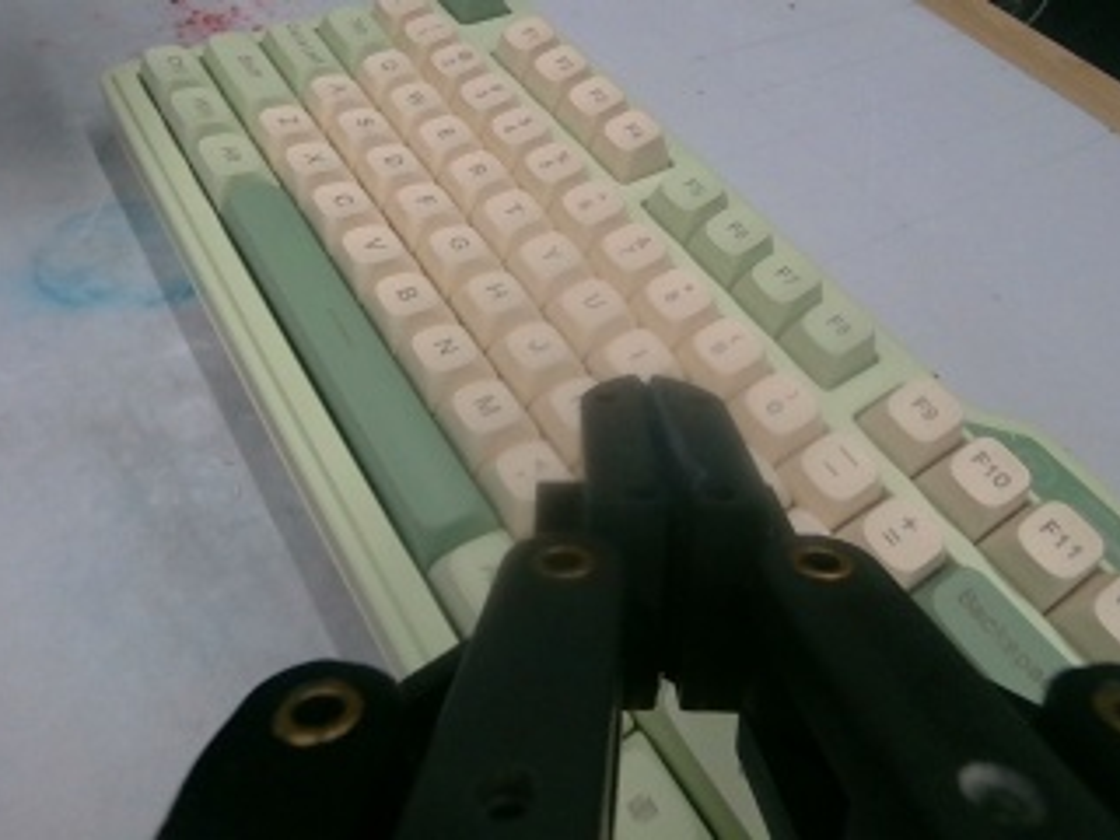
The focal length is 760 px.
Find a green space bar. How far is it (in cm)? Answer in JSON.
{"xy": [432, 498], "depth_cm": 15.2}
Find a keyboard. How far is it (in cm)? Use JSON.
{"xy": [467, 250], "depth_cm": 19.2}
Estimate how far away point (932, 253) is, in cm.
27.0
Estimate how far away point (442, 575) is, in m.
0.146
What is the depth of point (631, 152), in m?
0.217
